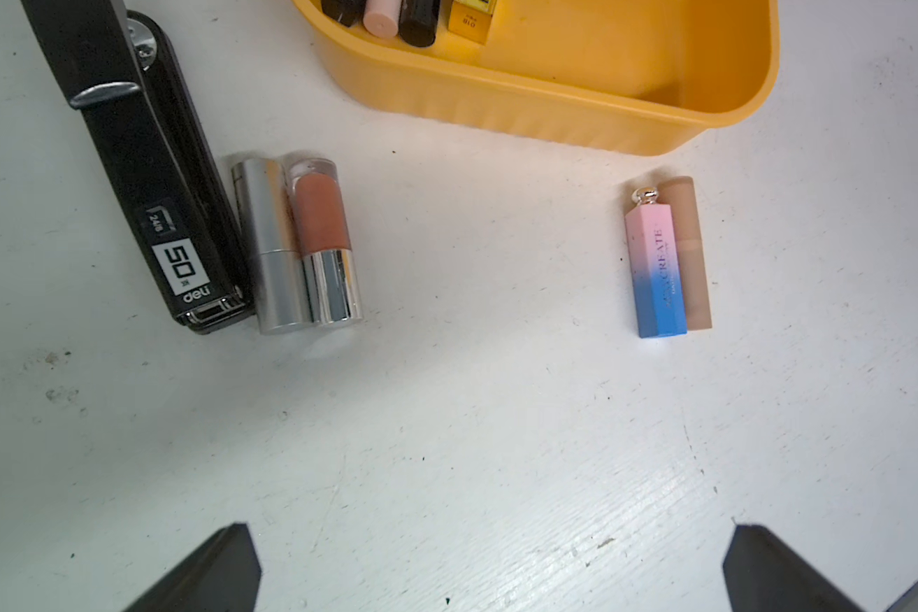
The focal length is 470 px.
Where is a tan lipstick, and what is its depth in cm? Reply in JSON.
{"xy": [696, 255], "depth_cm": 26.5}
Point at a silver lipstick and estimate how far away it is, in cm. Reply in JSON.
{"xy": [273, 247], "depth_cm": 21.2}
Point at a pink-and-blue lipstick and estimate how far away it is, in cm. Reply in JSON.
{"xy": [655, 270], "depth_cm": 25.8}
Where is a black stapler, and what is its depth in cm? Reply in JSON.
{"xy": [133, 145], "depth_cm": 18.2}
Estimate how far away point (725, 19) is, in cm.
27.7
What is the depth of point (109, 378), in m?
0.205
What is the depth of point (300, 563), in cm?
21.0
